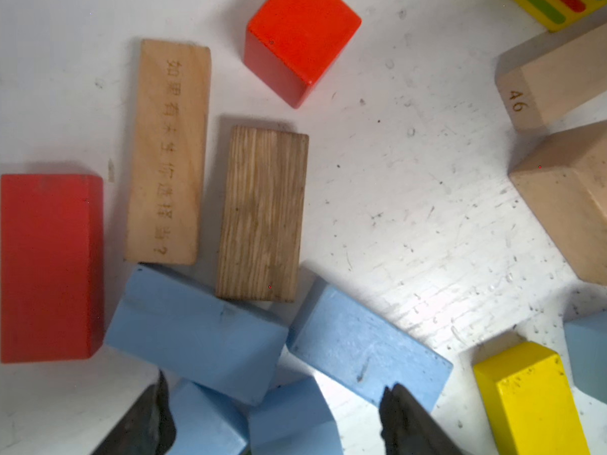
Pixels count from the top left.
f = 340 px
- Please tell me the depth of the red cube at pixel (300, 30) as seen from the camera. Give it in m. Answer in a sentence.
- It's about 0.113 m away.
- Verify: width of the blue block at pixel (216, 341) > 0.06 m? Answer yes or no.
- No
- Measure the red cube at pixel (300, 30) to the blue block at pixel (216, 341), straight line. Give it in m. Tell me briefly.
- Roughly 0.105 m in a straight line.
